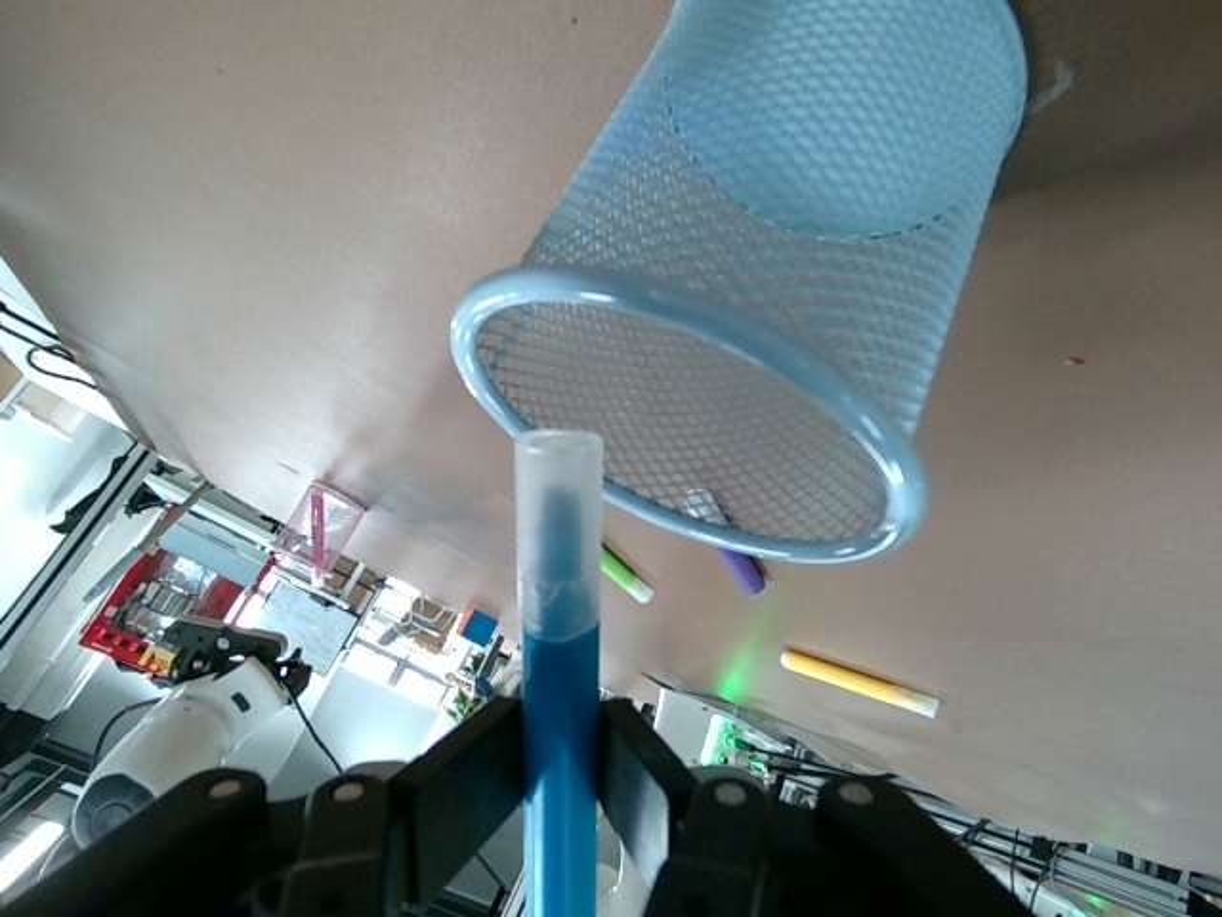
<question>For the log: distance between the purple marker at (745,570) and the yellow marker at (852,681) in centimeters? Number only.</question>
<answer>21.6</answer>
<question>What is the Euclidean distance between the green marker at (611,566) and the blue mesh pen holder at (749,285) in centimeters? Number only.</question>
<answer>54.2</answer>
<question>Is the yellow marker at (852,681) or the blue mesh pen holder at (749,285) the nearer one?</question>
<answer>blue mesh pen holder</answer>
